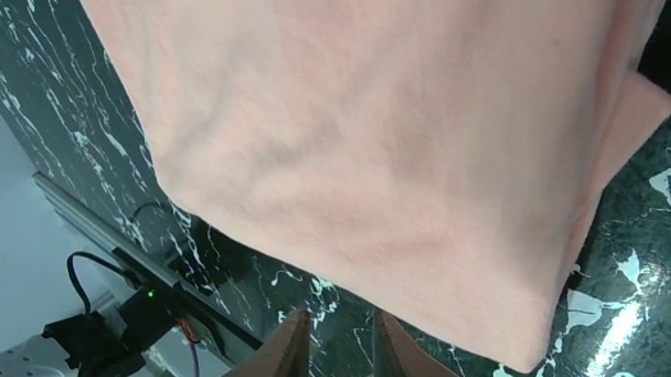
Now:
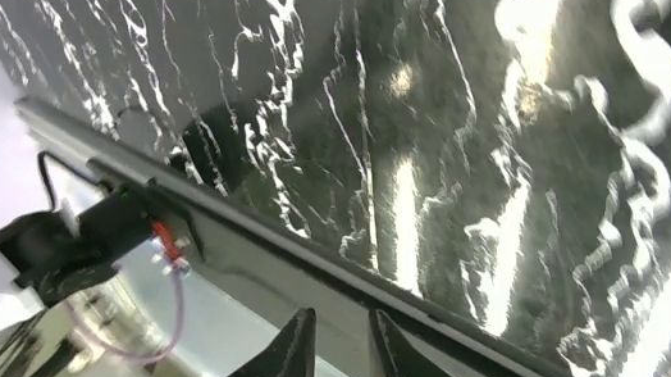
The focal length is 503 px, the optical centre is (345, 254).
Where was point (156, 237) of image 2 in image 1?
[178, 327]
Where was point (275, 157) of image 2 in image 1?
hidden
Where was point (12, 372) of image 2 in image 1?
out of view
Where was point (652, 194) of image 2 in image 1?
out of view
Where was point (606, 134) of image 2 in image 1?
out of view
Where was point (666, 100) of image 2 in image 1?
out of view
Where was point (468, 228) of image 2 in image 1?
out of view
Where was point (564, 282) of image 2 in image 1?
out of view
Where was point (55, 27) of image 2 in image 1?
[94, 169]
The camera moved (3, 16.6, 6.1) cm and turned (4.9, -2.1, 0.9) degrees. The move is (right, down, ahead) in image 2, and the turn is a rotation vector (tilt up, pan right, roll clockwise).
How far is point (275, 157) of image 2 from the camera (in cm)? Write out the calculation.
In image 1: hidden, so can't triangulate
Estimated depth ≈ 33.5 cm
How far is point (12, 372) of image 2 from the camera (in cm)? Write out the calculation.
In image 1: out of view, so can't triangulate
Estimated depth ≈ 130.9 cm
